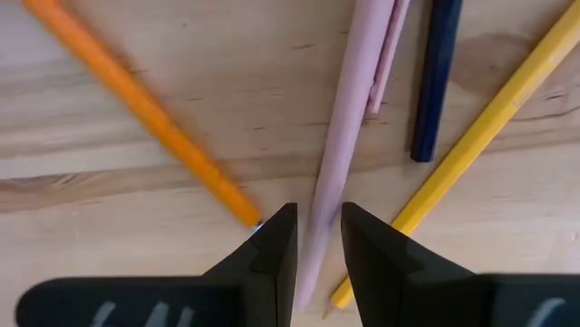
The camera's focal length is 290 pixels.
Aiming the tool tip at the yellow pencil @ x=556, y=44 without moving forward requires 58 mm to the right and 58 mm up.
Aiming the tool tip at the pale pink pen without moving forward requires 11 mm to the right and 65 mm up.
